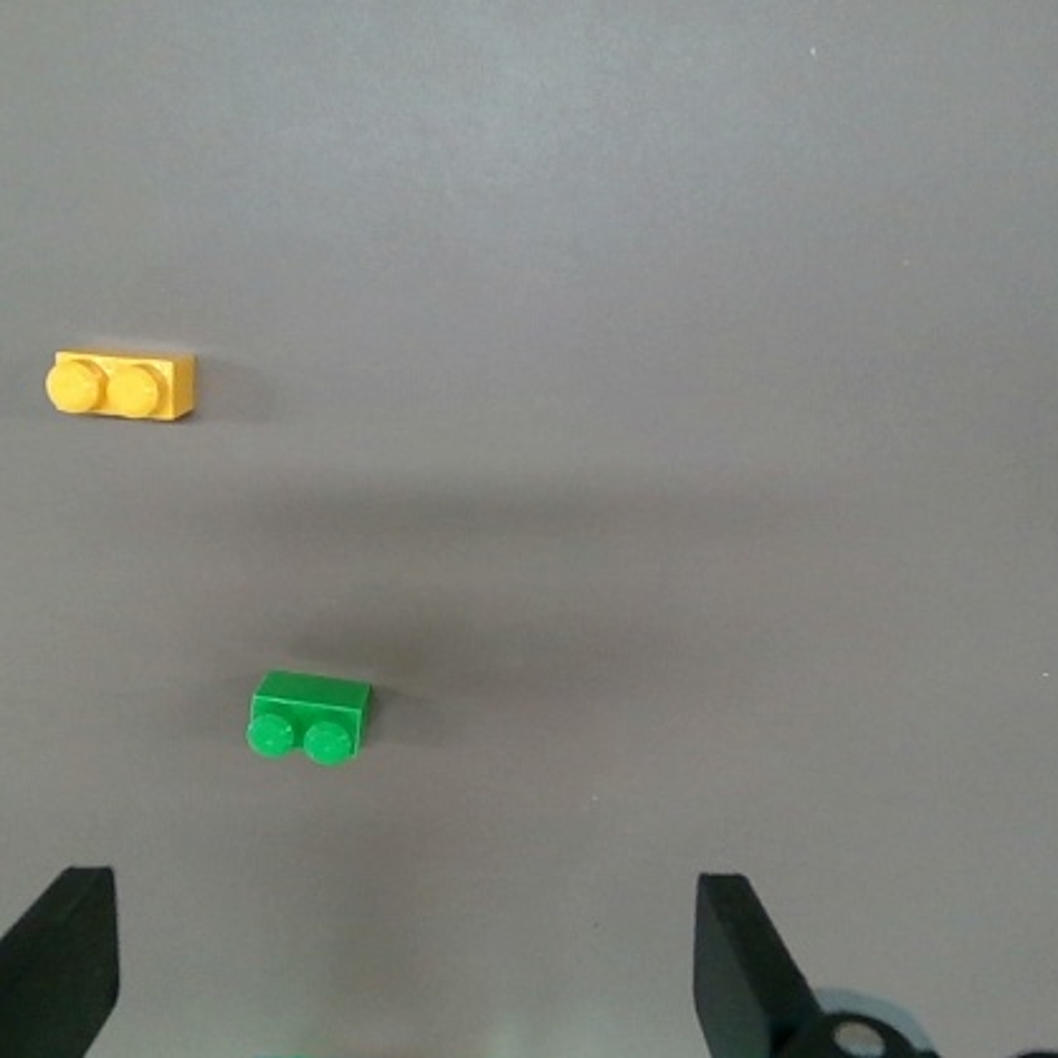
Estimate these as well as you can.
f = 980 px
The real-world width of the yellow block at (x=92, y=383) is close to 3.3 centimetres.
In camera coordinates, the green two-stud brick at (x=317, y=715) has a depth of 54.4 centimetres.
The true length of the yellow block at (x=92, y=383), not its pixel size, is 7.5 centimetres.
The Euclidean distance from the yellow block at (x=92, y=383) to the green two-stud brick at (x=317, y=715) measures 21.3 centimetres.
